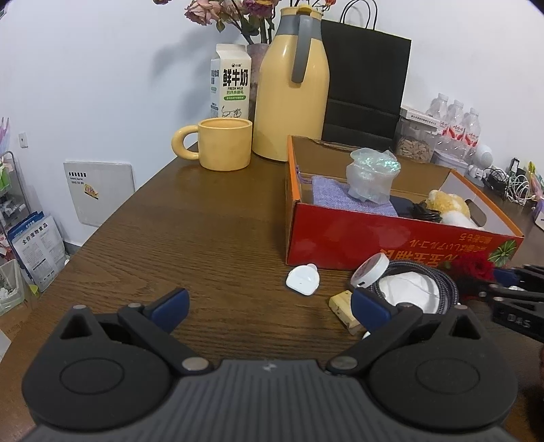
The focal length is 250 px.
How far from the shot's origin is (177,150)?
42.0 cm

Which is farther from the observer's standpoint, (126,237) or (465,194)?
(465,194)

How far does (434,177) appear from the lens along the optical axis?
1.334ft

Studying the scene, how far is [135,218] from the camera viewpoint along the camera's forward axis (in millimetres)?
291

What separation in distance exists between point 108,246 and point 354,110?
0.56 metres

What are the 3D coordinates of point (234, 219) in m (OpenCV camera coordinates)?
(-0.044, -0.009, 0.307)

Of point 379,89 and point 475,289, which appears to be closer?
point 475,289

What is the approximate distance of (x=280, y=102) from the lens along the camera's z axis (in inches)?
16.42

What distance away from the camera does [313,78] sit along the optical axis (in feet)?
1.28

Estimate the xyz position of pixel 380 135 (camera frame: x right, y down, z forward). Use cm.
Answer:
(26.8, -22.4, 54.8)

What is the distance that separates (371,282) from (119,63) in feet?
3.06

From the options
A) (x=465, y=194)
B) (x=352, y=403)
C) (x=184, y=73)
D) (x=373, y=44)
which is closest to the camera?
(x=352, y=403)

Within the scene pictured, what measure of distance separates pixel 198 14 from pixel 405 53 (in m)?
0.46

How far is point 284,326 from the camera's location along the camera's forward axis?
19.1 centimetres

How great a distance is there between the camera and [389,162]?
0.25 meters

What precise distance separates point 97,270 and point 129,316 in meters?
0.18

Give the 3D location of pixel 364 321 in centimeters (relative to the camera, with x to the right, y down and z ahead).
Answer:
(4.9, 4.9, 11.9)

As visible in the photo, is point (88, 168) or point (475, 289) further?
point (88, 168)

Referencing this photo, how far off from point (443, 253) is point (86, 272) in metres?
0.38

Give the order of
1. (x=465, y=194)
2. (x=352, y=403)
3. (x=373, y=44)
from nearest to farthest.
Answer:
(x=352, y=403), (x=465, y=194), (x=373, y=44)

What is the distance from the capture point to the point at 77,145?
79.0 cm

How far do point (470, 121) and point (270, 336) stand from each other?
80.8cm

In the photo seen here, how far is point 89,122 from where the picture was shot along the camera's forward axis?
0.73m
